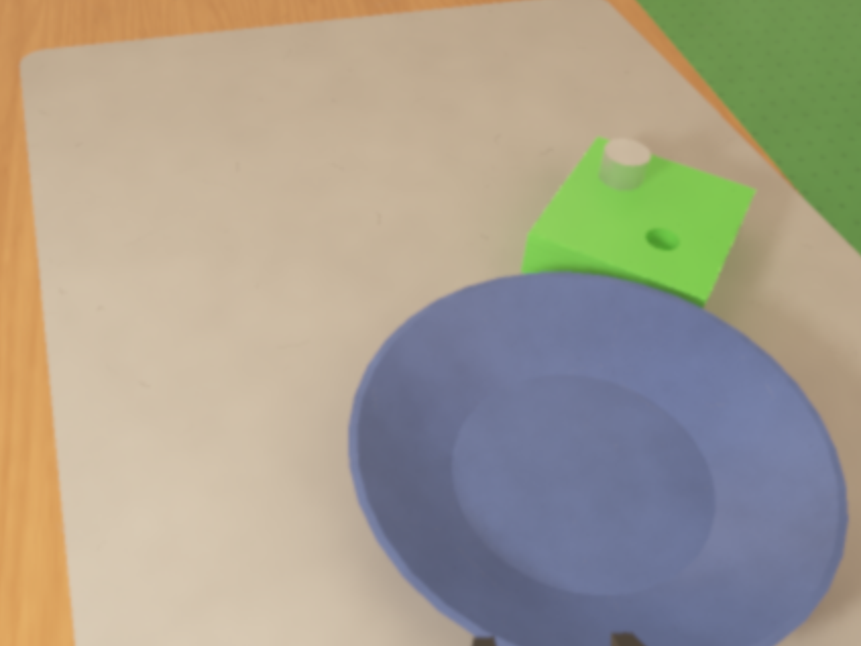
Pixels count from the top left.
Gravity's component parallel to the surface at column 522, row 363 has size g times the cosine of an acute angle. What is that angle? 64 deg
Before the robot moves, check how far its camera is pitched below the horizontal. 45 deg
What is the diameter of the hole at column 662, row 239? 1.5 centimetres
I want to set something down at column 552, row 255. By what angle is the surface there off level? 89 deg
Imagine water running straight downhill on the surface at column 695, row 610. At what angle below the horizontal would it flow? 33 deg
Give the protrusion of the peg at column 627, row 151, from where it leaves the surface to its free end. 1.3 centimetres
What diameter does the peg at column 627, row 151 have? 2.0 centimetres
